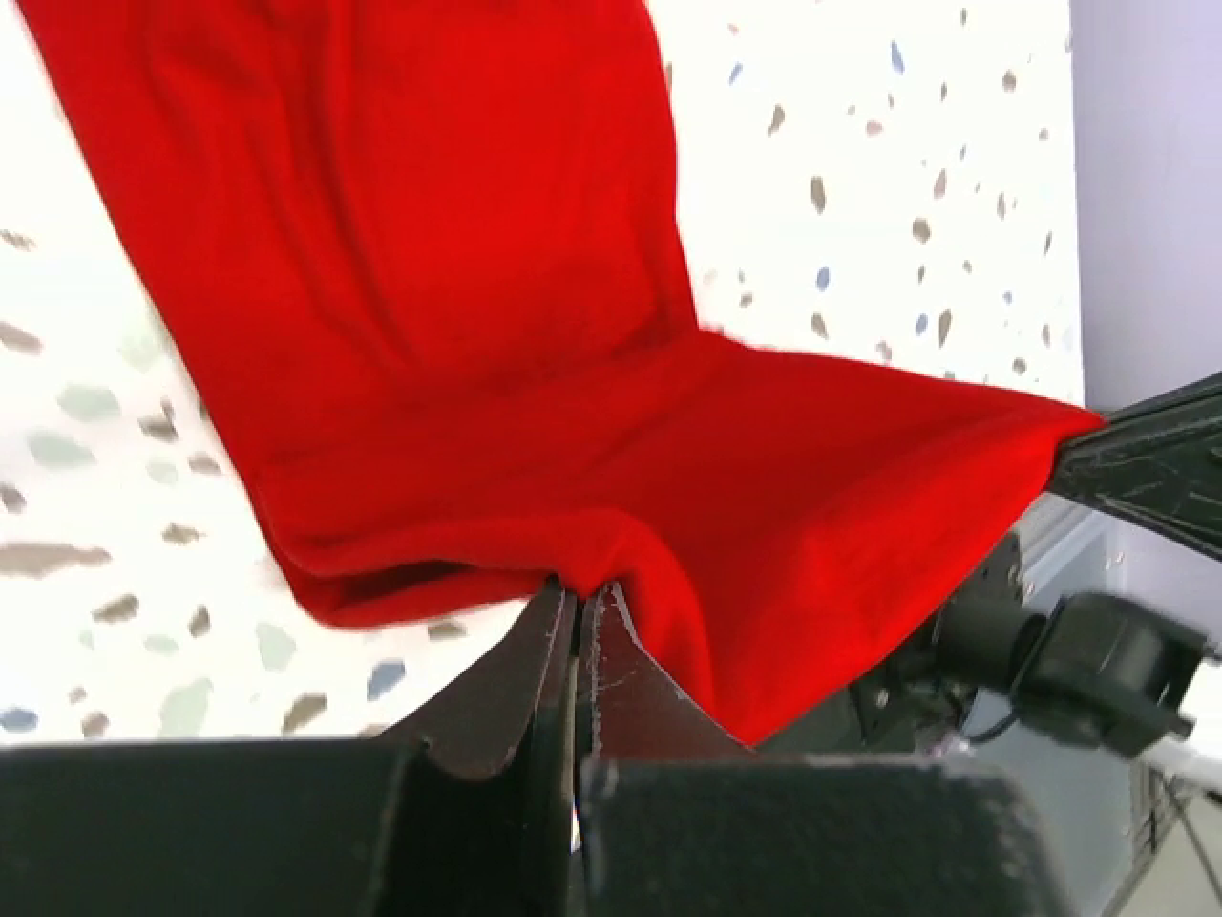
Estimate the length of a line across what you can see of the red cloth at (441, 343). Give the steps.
Actual size ≈ 24.6 cm
Opposite edges: (268, 534), (665, 98)
Size in the image = √((665 − 268)² + (534 − 98)²) = 590 px
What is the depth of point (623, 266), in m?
0.33
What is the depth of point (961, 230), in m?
0.49
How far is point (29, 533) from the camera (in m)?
0.23
